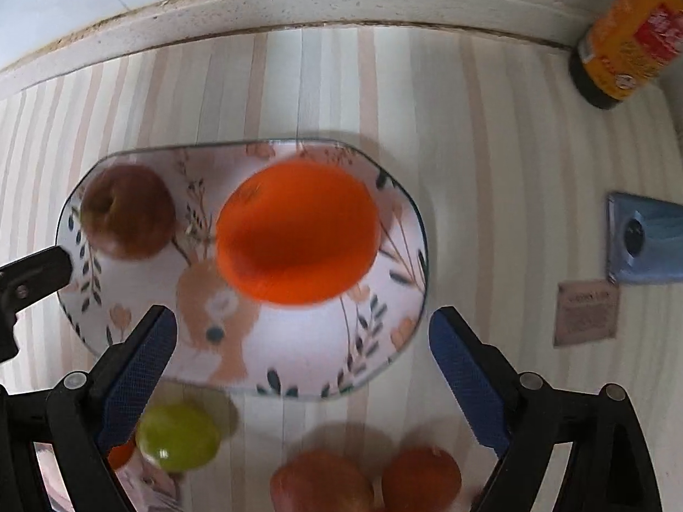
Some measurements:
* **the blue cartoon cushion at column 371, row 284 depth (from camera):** not found
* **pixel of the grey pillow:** grey pillow not visible
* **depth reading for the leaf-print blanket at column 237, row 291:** no leaf-print blanket in this image
